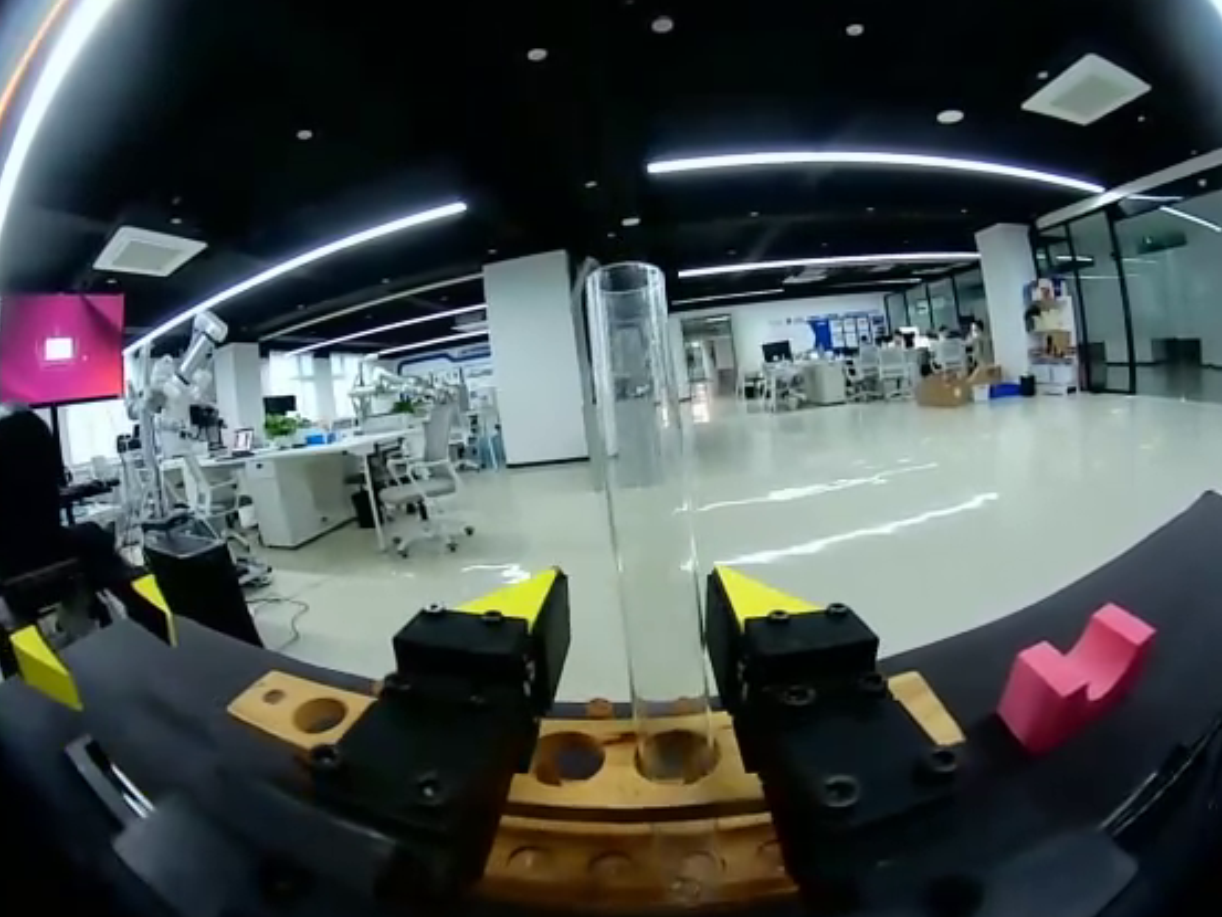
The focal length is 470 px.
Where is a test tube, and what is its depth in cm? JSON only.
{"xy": [644, 509], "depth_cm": 9.4}
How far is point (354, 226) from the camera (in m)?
3.301
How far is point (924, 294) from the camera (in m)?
5.574
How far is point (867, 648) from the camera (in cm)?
7.1
